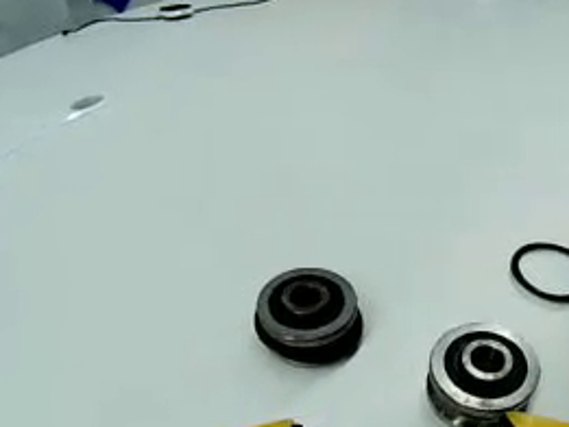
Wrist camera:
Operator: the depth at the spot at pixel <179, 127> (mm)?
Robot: About 394 mm.
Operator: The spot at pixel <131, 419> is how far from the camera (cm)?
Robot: About 17.0 cm from the camera.
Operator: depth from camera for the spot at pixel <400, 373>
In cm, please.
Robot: 17.4 cm from the camera.
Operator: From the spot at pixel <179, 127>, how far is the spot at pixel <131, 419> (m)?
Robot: Just about 0.274 m.
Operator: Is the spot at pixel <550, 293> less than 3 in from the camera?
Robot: No
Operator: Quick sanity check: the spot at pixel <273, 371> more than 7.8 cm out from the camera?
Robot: Yes
